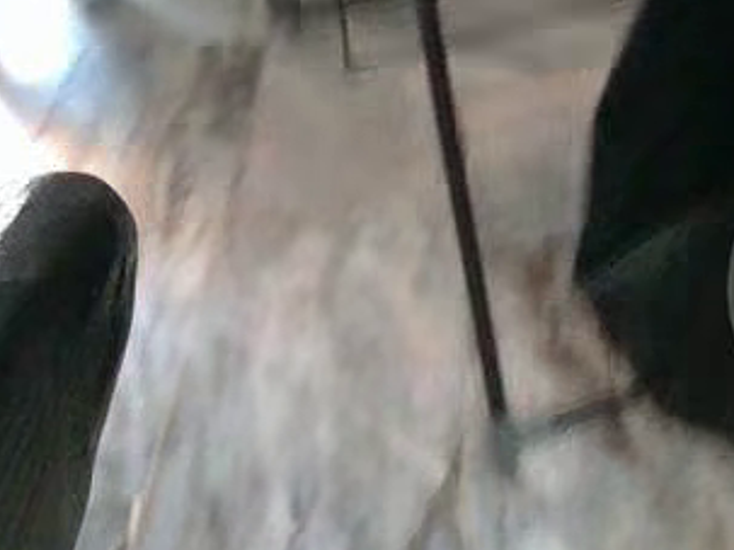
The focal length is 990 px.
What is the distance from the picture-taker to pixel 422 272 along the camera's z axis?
1.107m

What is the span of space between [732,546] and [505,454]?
0.211m

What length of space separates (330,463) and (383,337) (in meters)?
0.155

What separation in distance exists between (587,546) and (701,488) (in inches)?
4.83

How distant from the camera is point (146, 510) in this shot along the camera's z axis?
0.948m

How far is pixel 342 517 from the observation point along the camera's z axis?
0.925 metres

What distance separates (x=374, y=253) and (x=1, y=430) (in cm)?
106.6

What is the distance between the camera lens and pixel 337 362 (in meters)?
1.041

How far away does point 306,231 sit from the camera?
3.834 feet

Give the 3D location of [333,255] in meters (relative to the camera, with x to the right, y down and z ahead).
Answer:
(-0.037, -0.024, 1.140)

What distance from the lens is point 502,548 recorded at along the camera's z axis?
0.892m

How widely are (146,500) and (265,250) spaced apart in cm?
32.5

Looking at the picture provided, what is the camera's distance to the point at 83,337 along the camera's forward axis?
8.3cm

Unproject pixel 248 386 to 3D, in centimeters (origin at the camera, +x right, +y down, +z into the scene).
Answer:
(-12.0, 11.2, 103.0)

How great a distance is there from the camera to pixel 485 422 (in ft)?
3.202

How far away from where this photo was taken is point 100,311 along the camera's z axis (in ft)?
0.286

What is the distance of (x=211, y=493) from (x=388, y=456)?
170 millimetres

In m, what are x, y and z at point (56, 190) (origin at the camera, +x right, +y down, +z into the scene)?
(-0.028, -0.008, 0.090)
